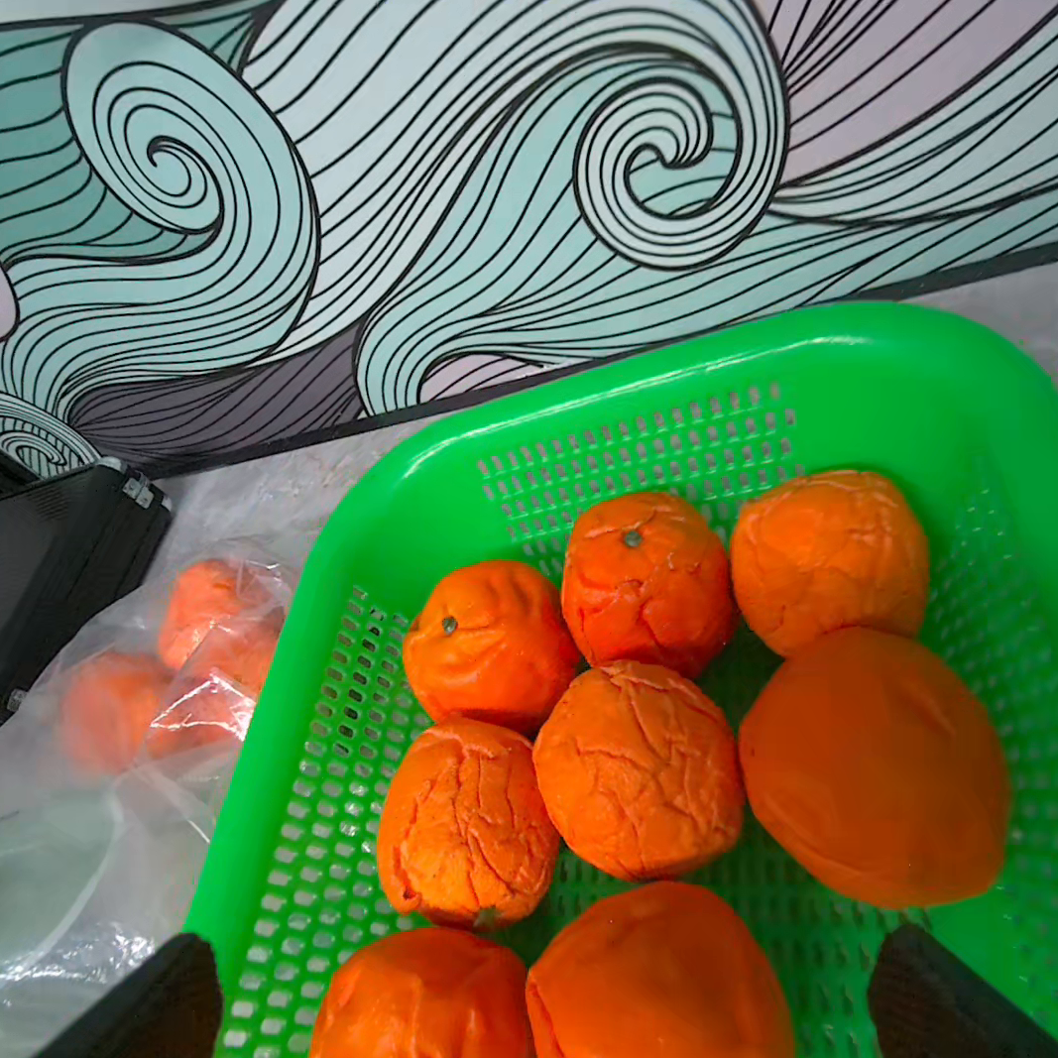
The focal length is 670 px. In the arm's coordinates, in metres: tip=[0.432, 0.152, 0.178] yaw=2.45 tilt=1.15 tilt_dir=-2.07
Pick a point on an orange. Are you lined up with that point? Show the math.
Orange: at (653, 994)
Where the gripper would land, going straight down: (687, 1041)
Error right in the image ≈ -0.007 m
Error up in the image ≈ 0.010 m
Image right, in the arm's axes = (cos(yaw), sin(yaw)) = (cos(2.45), sin(2.45)) = (-0.770, 0.638)
Image up, in the arm's axes = (-sin(yaw), cos(yaw)) = (-0.638, -0.770)
Move = error right · image right + error up · image up = -0.007 · (-0.770, 0.638) + 0.010 · (-0.638, -0.770) = (-0.001, -0.012) m
Target = tip + move = (0.432, 0.152) + (-0.001, -0.012) = (0.431, 0.140) m
Length of the move = √((-0.001)² + (-0.012)²) = 0.012 m
Lined up (within 0.02 m)? 0.012 < 0.02, so yes
